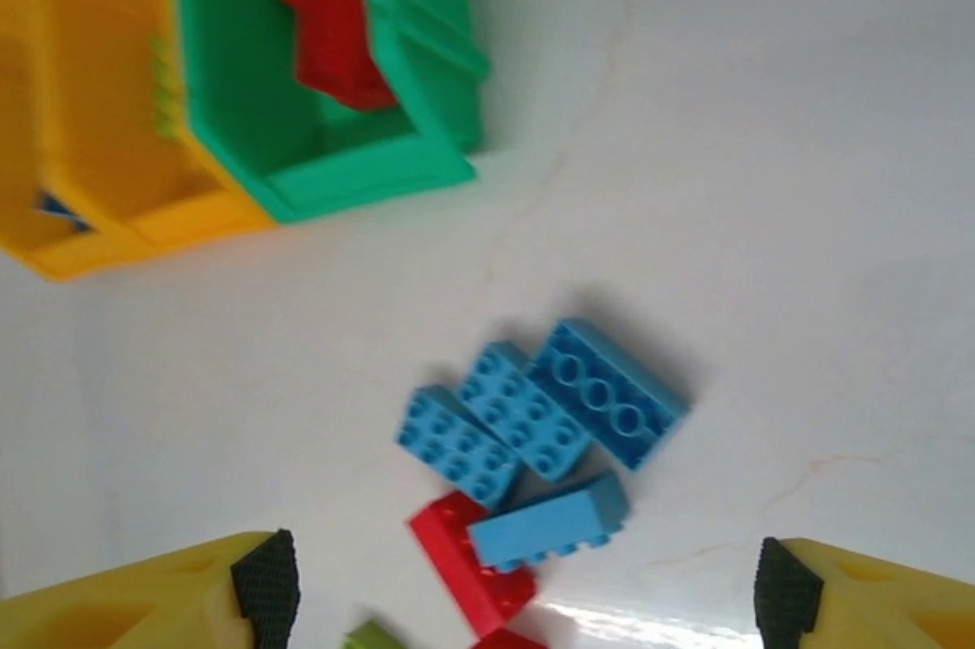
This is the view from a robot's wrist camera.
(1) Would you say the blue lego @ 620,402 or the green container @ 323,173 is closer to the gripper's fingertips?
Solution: the blue lego
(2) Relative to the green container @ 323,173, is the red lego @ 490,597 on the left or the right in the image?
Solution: right
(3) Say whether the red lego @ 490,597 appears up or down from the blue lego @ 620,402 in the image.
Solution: down
